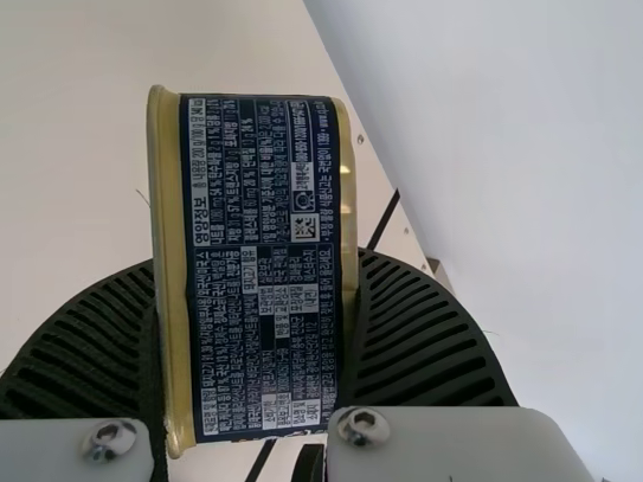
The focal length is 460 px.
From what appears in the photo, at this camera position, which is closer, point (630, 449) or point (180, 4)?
point (180, 4)

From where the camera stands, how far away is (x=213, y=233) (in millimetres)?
100

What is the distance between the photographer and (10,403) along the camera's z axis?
2.92 inches

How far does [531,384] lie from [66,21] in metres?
1.51

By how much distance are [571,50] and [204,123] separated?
1.872 ft

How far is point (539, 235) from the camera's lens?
83.1 cm

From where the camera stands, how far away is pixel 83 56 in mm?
384

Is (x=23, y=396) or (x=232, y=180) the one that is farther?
(x=232, y=180)

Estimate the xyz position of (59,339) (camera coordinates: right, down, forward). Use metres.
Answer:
(-0.051, 0.019, 0.088)

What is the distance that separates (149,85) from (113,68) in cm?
3.9

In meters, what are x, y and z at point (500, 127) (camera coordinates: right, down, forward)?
(0.257, -0.163, 0.677)

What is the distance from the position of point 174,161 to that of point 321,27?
2.099 ft

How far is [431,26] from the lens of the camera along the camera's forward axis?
0.60 m

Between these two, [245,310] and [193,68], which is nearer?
[245,310]

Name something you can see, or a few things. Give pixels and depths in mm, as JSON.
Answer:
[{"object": "gold-and-navy metal can", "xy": [267, 269], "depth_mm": 103}]

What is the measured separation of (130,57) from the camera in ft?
1.37

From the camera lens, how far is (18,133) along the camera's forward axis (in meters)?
0.36

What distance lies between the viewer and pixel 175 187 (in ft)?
0.32
